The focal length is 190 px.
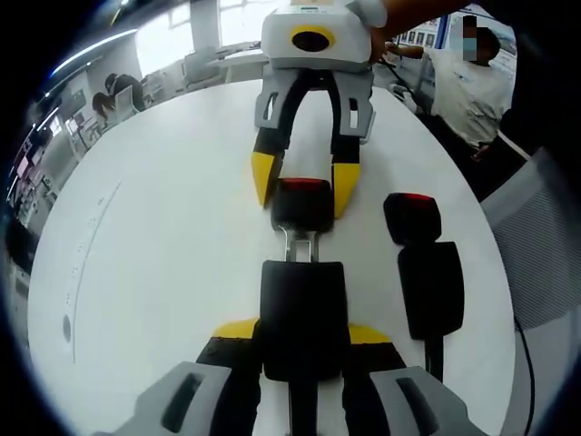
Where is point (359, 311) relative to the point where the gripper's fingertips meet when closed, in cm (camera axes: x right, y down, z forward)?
(4.0, -0.4, 1.2)

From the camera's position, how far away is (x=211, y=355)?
0.068 meters

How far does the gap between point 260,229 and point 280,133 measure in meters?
0.084

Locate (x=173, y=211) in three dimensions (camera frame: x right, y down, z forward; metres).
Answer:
(-0.130, -0.025, 0.170)

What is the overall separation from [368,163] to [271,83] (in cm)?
14.4

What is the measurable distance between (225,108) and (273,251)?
332 millimetres

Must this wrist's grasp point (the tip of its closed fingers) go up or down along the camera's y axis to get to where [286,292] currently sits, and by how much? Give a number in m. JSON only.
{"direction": "up", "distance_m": 0.026}

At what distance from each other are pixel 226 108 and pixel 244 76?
2012 millimetres

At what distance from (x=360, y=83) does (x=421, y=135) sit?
253 millimetres

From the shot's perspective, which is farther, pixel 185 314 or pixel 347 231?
pixel 347 231

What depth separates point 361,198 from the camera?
0.182 metres

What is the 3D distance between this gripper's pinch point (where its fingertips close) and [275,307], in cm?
2.9

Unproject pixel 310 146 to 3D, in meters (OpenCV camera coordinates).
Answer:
(0.016, -0.112, 0.226)

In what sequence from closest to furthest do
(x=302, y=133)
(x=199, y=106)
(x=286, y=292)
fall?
1. (x=286, y=292)
2. (x=302, y=133)
3. (x=199, y=106)

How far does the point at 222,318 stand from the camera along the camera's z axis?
12.2cm

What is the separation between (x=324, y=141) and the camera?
234mm

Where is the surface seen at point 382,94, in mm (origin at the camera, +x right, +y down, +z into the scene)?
(233, -390, 395)

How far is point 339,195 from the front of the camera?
153 mm

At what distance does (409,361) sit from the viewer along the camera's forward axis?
0.342 ft

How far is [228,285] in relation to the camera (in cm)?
13.5

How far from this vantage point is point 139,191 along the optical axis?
0.188m

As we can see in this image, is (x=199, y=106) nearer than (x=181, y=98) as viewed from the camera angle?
Yes

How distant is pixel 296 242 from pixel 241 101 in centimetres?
35.6

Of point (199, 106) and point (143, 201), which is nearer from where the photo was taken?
point (143, 201)

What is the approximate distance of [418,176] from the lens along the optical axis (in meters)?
0.208

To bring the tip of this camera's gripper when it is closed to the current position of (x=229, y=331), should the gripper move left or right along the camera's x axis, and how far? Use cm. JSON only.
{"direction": "left", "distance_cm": 4.1}

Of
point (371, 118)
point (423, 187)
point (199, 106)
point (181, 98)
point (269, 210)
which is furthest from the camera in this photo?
point (181, 98)
